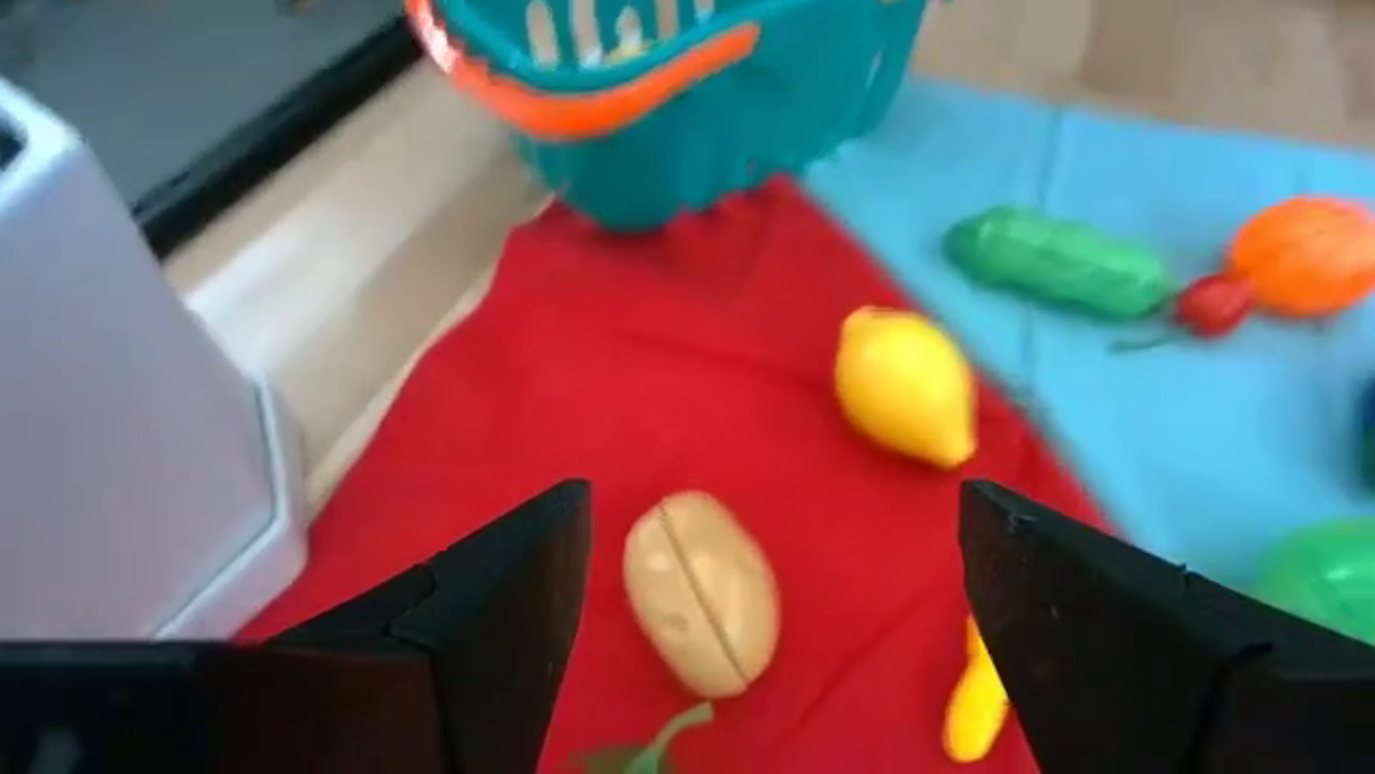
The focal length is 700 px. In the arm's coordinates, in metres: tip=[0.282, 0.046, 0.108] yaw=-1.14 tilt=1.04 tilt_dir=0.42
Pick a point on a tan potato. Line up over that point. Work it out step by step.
Tan potato: pixel (703, 592)
Where the gripper would land: (726, 692)
Gap right in the image: about -0.006 m
Gap up in the image: about 0.020 m
Image right, in the arm's axes = (cos(yaw), sin(yaw)) = (cos(-1.14), sin(-1.14)) = (0.418, -0.909)
Image up, in the arm's axes = (-sin(yaw), cos(yaw)) = (0.909, 0.418)
Move = gap right * image right + gap up * image up = -0.006 * (0.418, -0.909) + 0.020 * (0.909, 0.418) = (0.016, 0.014) m
Goal = tip + move = (0.282, 0.046) + (0.016, 0.014) = (0.298, 0.060) m
Distance to move = sqrt(0.016^2 + 0.014^2) = 0.021 m
Lined up already (within 0.02 m)? 0.021 >= 0.02, so no
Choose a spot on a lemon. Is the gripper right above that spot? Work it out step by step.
Lemon: pixel (903, 385)
Where the gripper would land: (726, 692)
Gap right in the image: about 0.061 m
Gap up in the image: about 0.095 m
Image right, in the arm's axes = (cos(yaw), sin(yaw)) = (cos(-1.14), sin(-1.14)) = (0.418, -0.909)
Image up, in the arm's axes = (-sin(yaw), cos(yaw)) = (0.909, 0.418)
Move = gap right * image right + gap up * image up = 0.061 * (0.418, -0.909) + 0.095 * (0.909, 0.418) = (0.112, -0.016) m
Goal = tip + move = (0.282, 0.046) + (0.112, -0.016) = (0.394, 0.030) m
Distance to move = sqrt(0.112^2 + (-0.016)^2) = 0.113 m
Lined up (within 0.02 m)? 0.113 >= 0.02, so no
